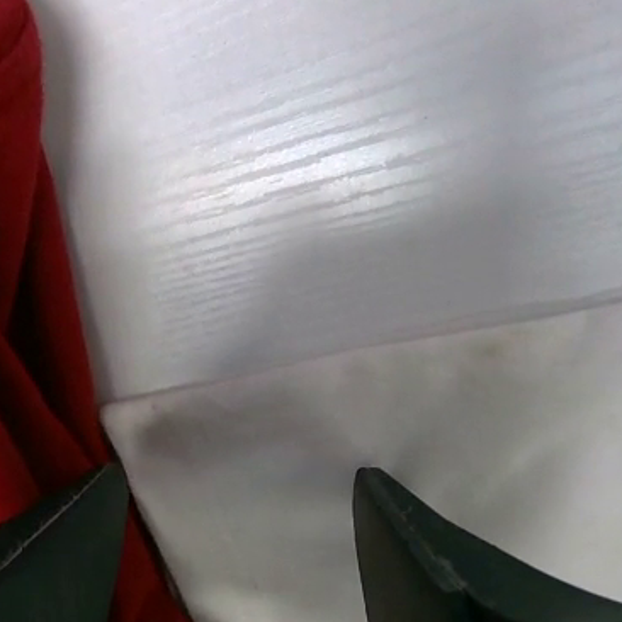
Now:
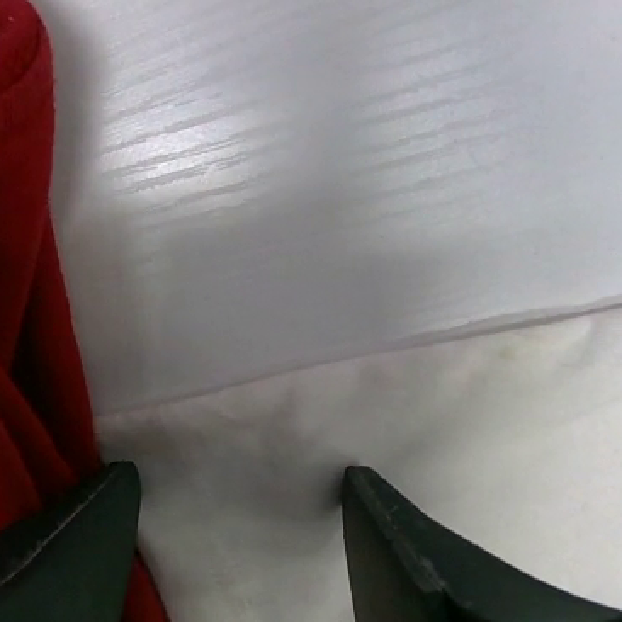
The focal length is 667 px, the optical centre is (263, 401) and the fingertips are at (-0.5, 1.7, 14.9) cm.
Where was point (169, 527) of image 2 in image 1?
[174, 513]
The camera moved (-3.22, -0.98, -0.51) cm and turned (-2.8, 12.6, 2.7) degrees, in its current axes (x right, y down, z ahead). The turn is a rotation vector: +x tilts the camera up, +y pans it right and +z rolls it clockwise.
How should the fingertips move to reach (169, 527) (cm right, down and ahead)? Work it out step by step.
In image 1: (174, 513)
Lens distortion: small
Without the rotation = (174, 513) rotated by (2.8, -12.6, -2.7) degrees = (24, 493)
Parallax in x = 24 − 169 = -145 px
Pixels from centre = 24 − 263 = -239 px
Depth = (focal length × move right − pixels from centre × move ahead) ÷ parallax = (667 × (-3.22) − (-239) × (-0.51)) ÷ (-145) = (-2147.74 − 121.89) ÷ (-145) = -2269.63 ÷ (-145) = 15.7 cm
Right of the camera = (x − centre x) × depth ÷ focal length = (169 − 263) × 15.7 ÷ 667 = -2.2 cm
Down from the camera = (y − centre y) × depth ÷ focal length = (527 − 401) × 15.7 ÷ 667 = 3.0 cm
Offset = (right, down, depth) − fingertips = (-2.2, 3.0, 15.7) − (-0.5, 1.7, 14.9) = (-1.7, 1.3, 0.8) cm
Would closing now pinch that exact spot? maybe
